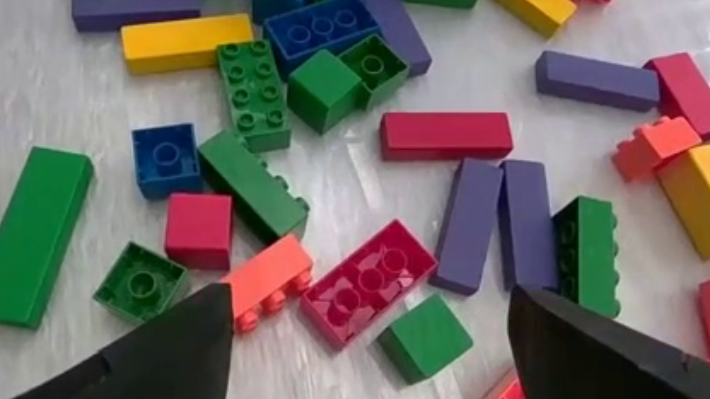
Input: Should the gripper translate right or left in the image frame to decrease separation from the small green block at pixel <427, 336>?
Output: right
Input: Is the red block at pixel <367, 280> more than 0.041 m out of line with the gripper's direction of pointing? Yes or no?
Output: yes
